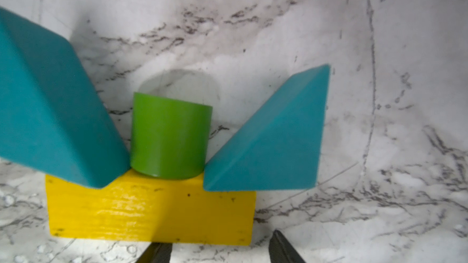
**Question:** are the fingers sitting to the left of the yellow bar?
**Answer:** No

**Question:** From the camera's view, to reach the green cylinder, which way must the teal triangle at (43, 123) travel horizontally?
**Answer:** Right

**Question:** Measured from the teal triangle, is the yellow bar up or down in the camera frame?
**Answer:** Down

**Question:** The yellow bar is the goal: which vertical direction on screen gets the green cylinder there?
**Answer:** Down

